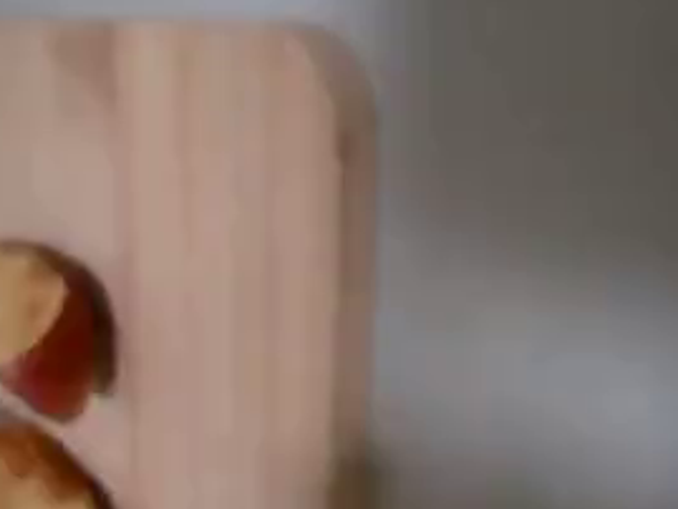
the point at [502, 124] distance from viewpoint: 13 cm
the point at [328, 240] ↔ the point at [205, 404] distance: 5 cm
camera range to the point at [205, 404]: 18 cm
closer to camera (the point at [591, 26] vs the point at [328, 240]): The point at [591, 26]
